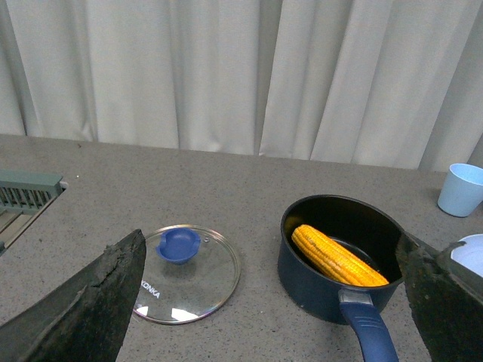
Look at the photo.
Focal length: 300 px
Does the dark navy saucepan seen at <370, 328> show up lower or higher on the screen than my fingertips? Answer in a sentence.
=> The dark navy saucepan seen at <370, 328> is lower in the photo.
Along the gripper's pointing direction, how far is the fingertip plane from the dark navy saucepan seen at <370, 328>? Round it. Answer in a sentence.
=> Looking down the gripper's axis, the fingertips are behind the dark navy saucepan seen at <370, 328> by 10 cm.
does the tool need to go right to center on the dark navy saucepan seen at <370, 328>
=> yes
